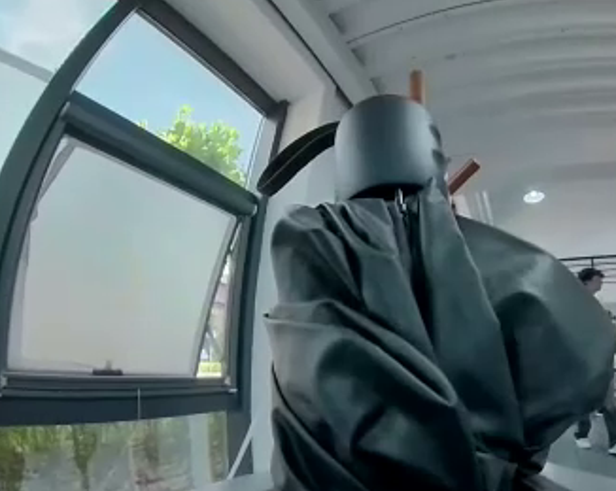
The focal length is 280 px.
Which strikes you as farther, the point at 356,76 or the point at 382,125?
the point at 356,76

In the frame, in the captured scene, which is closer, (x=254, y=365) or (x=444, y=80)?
(x=254, y=365)

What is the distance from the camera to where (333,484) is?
0.055m

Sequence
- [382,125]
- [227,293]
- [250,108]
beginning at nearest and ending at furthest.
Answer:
[382,125] < [227,293] < [250,108]

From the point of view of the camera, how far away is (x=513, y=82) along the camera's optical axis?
1441 millimetres

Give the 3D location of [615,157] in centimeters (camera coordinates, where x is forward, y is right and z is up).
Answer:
(132.7, 207.6, 82.7)

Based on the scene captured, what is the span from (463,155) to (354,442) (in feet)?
8.512

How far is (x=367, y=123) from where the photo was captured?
106 millimetres

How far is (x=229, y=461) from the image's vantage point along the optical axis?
102.7cm

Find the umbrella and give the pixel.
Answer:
(422,369)

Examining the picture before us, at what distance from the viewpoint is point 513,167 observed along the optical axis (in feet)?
6.051

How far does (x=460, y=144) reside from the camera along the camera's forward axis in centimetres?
207.7

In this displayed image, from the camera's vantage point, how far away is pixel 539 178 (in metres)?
1.810

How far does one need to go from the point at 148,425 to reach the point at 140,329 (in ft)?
1.145

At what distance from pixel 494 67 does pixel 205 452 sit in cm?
248.4

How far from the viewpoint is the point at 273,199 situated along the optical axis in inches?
55.01

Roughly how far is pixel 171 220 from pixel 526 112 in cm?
218.2

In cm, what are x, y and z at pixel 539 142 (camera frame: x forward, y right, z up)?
(174.8, 167.1, 91.9)
